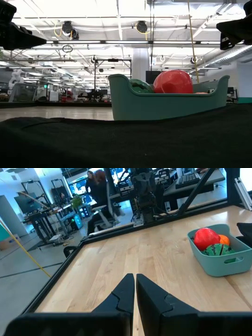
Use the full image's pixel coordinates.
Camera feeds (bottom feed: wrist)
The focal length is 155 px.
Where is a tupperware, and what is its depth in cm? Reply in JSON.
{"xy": [228, 259], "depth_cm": 31.0}
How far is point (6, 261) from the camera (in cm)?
484.6
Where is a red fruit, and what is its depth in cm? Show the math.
Location: (205, 237)
Edges: (194, 243), (216, 233)
Size in pixels = √((216 - 194)² + (243 - 233)²) = 24 px
Real size ≈ 5.5 cm
Depth = focal length · real size / size in pixels = 155 · 5.5 / 24 = 35.5 cm
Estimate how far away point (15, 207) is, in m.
5.119
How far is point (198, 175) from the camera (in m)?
1.108
